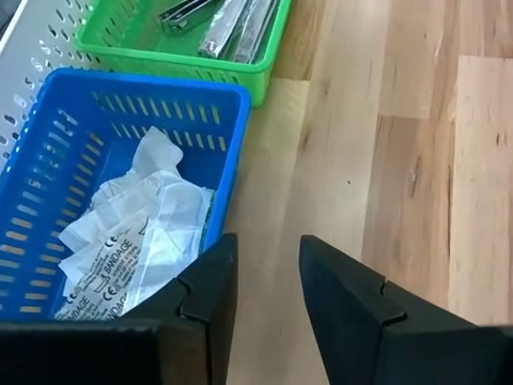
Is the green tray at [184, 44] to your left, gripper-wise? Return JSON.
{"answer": true}

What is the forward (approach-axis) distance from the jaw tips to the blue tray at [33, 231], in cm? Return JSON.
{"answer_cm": 6.9}

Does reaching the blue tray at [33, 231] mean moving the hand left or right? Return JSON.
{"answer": "left"}

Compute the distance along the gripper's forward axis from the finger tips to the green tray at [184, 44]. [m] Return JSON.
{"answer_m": 0.173}

